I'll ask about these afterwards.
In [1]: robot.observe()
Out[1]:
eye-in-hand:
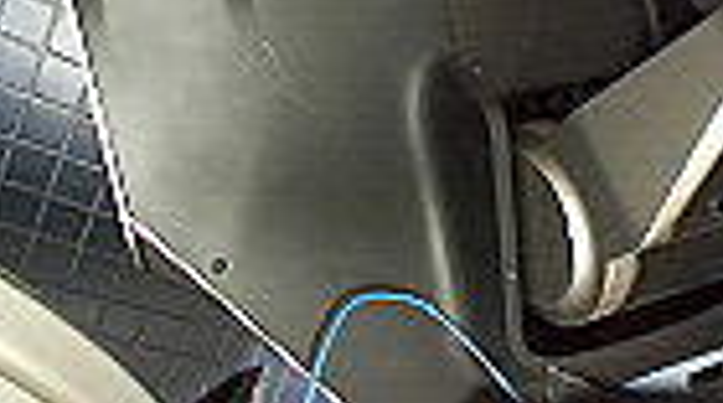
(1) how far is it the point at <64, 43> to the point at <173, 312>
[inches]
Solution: 13.9
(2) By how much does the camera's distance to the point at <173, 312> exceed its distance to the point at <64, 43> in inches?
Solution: 4.6
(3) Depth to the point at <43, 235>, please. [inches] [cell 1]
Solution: 20.8
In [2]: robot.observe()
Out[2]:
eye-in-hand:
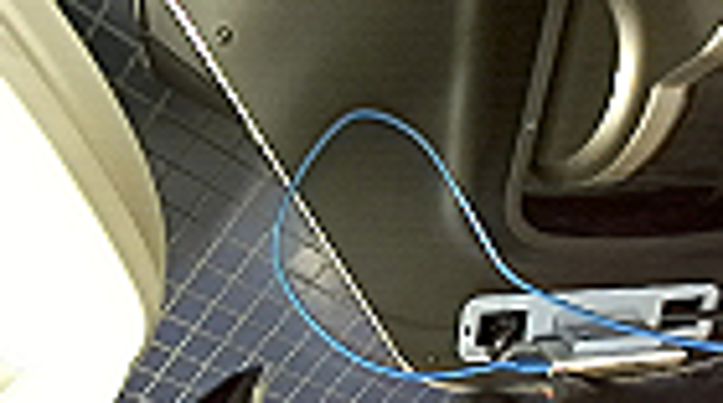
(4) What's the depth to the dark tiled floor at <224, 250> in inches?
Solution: 25.8
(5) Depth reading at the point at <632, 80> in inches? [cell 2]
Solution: 9.1
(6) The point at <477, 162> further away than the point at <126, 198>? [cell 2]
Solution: Yep.
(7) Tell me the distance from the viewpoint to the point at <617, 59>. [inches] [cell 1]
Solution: 15.7
